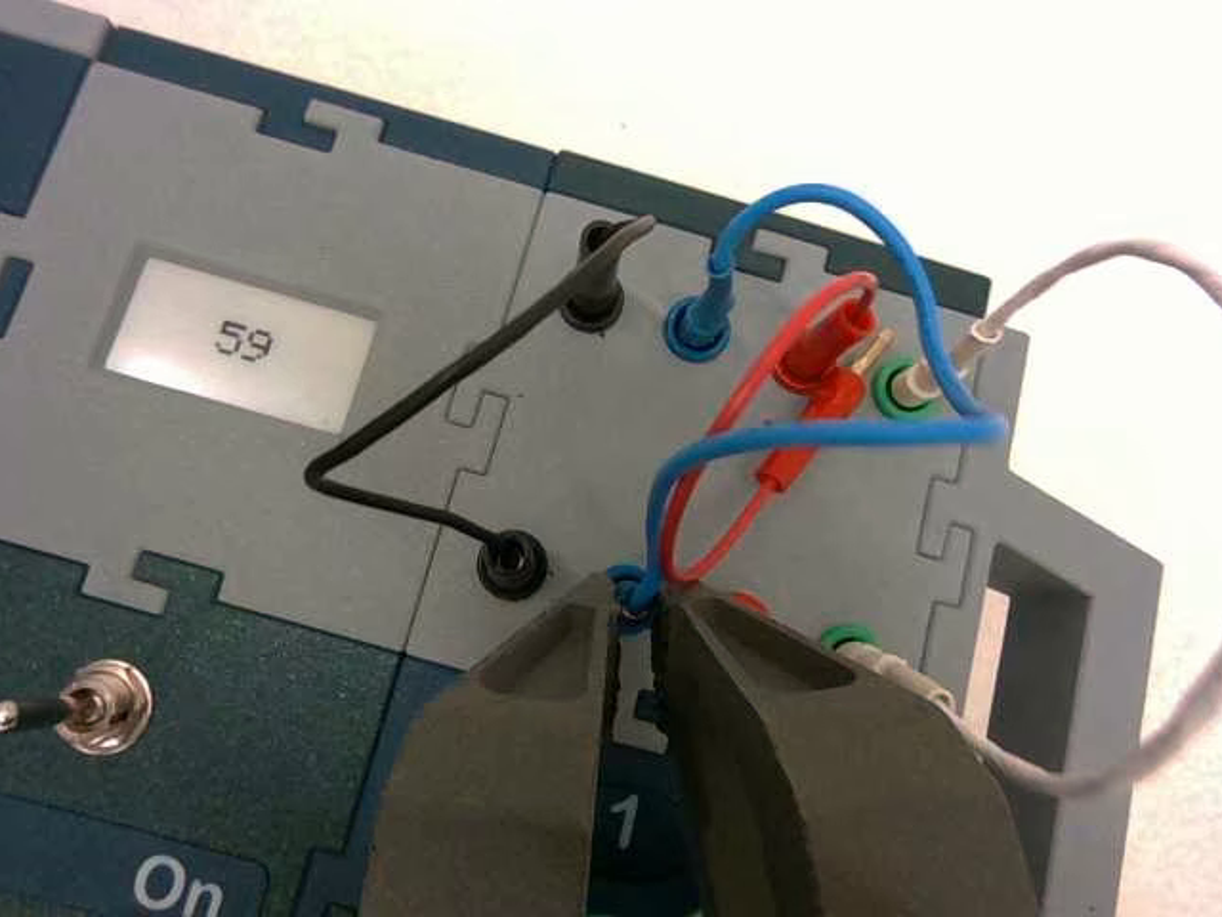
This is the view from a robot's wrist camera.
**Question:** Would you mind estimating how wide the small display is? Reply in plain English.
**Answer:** The true width of the small display is 2.5 centimetres.

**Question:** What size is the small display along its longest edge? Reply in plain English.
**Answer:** The overall length of the small display works out to 4.9 centimetres.

